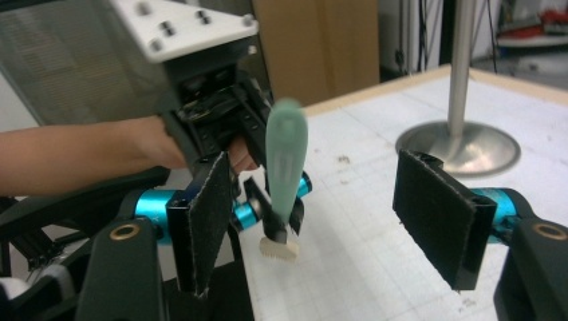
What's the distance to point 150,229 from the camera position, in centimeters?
6.4cm
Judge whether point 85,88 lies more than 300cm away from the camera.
No
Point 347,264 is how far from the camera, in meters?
0.276m
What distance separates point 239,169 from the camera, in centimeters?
24.9cm
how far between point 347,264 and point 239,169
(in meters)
0.137m
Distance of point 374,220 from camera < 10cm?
No
